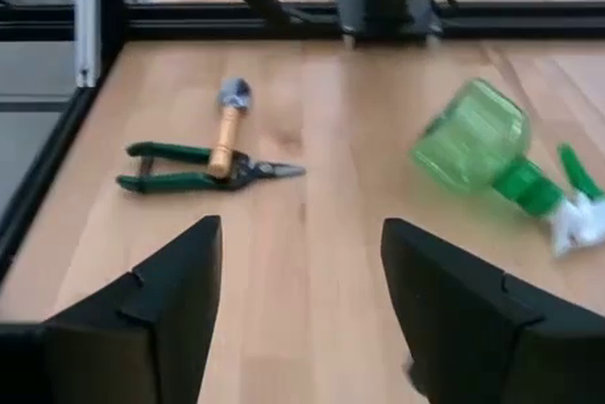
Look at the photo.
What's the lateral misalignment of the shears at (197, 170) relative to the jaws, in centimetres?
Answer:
Laterally, the shears at (197, 170) lies away from the gripper tips by 7.6 cm to the left.
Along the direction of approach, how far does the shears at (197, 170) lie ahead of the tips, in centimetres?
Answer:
Only counting the approach direction, the shears at (197, 170) is forward of the fingertip plane by 27.6 cm.
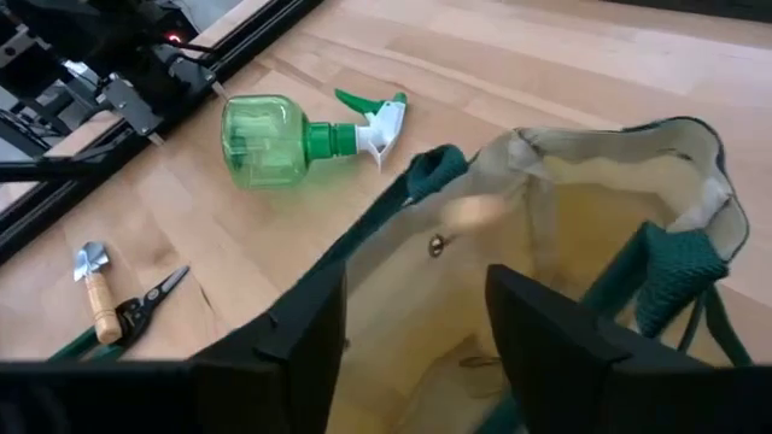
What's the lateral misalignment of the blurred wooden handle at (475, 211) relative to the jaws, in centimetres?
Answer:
Laterally, the blurred wooden handle at (475, 211) lies away from the gripper tips by 2.7 cm to the right.
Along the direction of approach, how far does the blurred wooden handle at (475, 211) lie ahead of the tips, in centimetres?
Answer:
Only counting the approach direction, the blurred wooden handle at (475, 211) is forward of the fingertip plane by 5.8 cm.
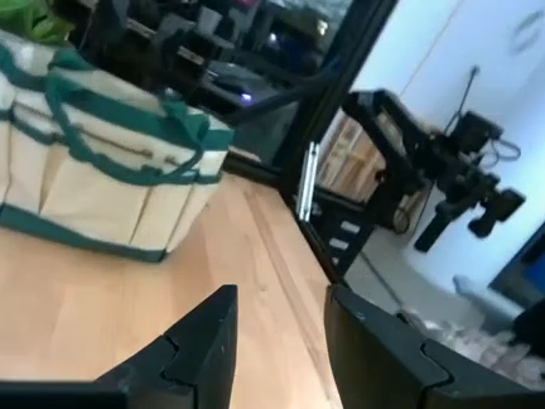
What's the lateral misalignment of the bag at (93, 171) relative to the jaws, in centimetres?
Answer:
Laterally, the bag at (93, 171) lies away from the gripper tips by 13.2 cm to the left.
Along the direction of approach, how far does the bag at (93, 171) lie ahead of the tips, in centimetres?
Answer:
Only counting the approach direction, the bag at (93, 171) is forward of the fingertip plane by 23.4 cm.
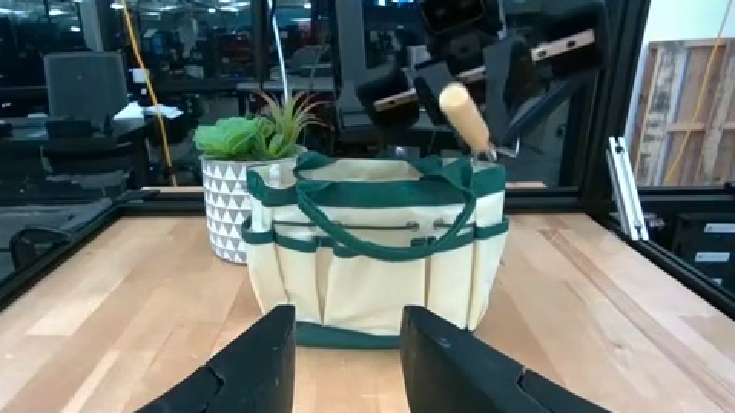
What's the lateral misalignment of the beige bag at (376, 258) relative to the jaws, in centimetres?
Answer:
Laterally, the beige bag at (376, 258) lies away from the gripper tips by 4.6 cm to the right.
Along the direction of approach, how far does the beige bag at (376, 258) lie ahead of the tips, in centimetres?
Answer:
Only counting the approach direction, the beige bag at (376, 258) is forward of the fingertip plane by 24.8 cm.
